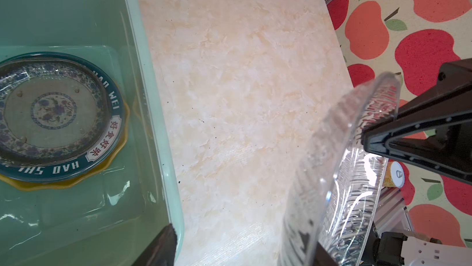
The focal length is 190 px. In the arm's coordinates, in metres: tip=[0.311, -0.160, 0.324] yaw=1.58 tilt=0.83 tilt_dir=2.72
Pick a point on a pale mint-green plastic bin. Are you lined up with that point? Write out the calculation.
Pale mint-green plastic bin: pixel (51, 244)
Spot straight below the gripper: (183, 206)
Gap right in the picture ≈ -0.155 m
Gap up in the picture ≈ -0.061 m
Picture right, in the arm's axes = (cos(yaw), sin(yaw)) = (cos(1.58), sin(1.58)) = (-0.009, 1.000)
Picture up, in the arm's axes = (-sin(yaw), cos(yaw)) = (-1.000, -0.009)
Move = gap right * picture right + gap up * picture up = -0.155 * (-0.009, 1.000) + (-0.061) * (-1.000, -0.009) = (0.062, -0.154) m
New position = tip + move = (0.311, -0.160) + (0.062, -0.154) = (0.373, -0.314) m
Distance to move = sqrt(0.062^2 + (-0.154)^2) = 0.166 m
Lined up (within 0.02 m)? 0.166 >= 0.02, so no
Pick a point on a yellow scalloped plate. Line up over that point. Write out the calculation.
Yellow scalloped plate: pixel (22, 185)
Spot straight below the gripper: (183, 206)
Gap right in the picture ≈ -0.192 m
Gap up in the picture ≈ 0.019 m
Picture right, in the arm's axes = (cos(yaw), sin(yaw)) = (cos(1.58), sin(1.58)) = (-0.009, 1.000)
Picture up, in the arm's axes = (-sin(yaw), cos(yaw)) = (-1.000, -0.009)
Move = gap right * picture right + gap up * picture up = -0.192 * (-0.009, 1.000) + 0.019 * (-1.000, -0.009) = (-0.017, -0.192) m
New position = tip + move = (0.311, -0.160) + (-0.017, -0.192) = (0.294, -0.352) m
Distance to move = sqrt((-0.017)^2 + (-0.192)^2) = 0.193 m
Lined up before the move (within 0.02 m)? 0.193 >= 0.02, so no
